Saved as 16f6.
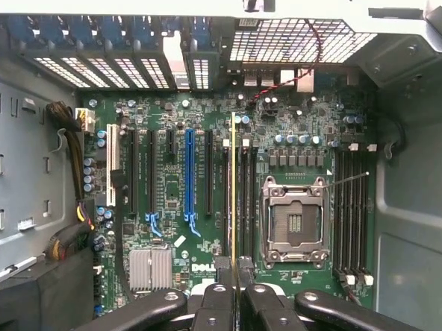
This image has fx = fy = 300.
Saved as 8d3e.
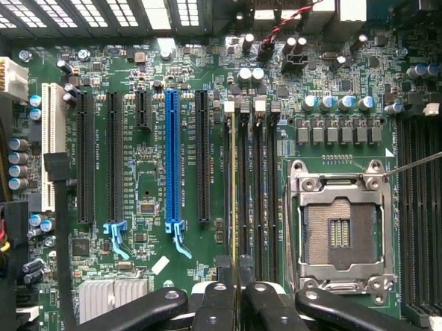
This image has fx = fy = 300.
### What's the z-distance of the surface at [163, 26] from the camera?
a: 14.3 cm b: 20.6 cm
b

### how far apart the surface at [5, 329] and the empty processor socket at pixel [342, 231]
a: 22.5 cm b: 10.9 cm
a

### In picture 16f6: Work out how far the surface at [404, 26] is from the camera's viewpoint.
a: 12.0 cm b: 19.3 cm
b

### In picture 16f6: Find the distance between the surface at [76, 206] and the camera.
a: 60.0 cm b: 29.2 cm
b

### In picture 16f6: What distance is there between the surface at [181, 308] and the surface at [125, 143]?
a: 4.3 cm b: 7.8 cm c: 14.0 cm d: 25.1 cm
d

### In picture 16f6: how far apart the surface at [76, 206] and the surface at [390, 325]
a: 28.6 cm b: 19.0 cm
a

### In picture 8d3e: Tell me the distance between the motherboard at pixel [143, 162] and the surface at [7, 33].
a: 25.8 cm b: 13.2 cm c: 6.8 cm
b

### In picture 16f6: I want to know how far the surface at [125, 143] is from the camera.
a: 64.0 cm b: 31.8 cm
b

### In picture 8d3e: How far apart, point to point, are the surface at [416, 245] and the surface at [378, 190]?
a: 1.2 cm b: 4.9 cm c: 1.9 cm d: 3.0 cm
b

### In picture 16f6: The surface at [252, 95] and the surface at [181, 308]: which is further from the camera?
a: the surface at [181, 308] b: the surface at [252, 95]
b

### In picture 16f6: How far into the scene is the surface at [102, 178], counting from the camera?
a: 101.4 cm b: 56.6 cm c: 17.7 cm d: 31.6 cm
d

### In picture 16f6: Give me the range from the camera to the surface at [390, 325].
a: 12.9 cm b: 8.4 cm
b

